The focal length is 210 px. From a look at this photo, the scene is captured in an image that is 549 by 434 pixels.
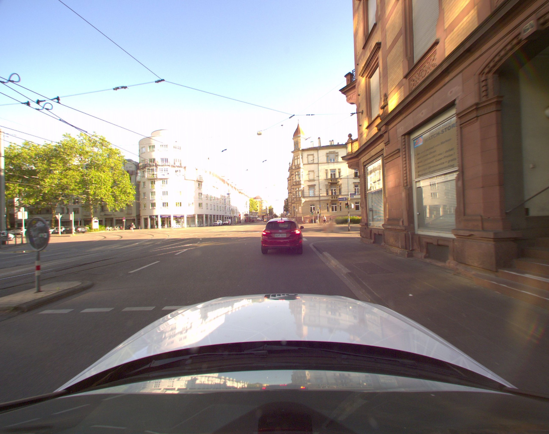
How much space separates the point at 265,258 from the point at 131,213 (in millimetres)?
65430

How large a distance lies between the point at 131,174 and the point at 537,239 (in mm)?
72768

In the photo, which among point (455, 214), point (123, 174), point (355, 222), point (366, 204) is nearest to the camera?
point (455, 214)

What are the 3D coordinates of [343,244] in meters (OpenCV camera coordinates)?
(3.15, 1.38, 9.92)

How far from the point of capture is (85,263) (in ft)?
25.4

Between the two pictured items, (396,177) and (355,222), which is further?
(355,222)

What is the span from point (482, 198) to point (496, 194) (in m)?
0.20

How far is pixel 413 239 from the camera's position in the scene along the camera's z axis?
6500 millimetres

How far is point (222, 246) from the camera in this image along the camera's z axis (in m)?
11.1

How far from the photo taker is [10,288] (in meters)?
4.80

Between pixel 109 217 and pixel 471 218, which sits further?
pixel 109 217

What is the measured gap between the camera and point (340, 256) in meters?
7.18

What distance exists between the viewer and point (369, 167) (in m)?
10.4

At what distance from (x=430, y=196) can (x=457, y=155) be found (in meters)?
1.59

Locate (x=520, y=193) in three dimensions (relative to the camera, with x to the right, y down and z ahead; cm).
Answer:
(486, -43, 411)

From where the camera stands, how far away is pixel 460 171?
4.56 meters

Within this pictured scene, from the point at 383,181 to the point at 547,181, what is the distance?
4.66 meters

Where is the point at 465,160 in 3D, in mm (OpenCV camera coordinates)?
(4070, -1188, 4470)

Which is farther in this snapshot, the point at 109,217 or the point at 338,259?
the point at 109,217

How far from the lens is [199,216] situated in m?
61.0

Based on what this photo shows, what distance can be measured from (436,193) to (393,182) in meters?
1.68

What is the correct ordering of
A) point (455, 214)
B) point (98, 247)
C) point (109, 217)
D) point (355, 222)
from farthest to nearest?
point (109, 217), point (355, 222), point (98, 247), point (455, 214)

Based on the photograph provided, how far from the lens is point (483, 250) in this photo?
400 centimetres
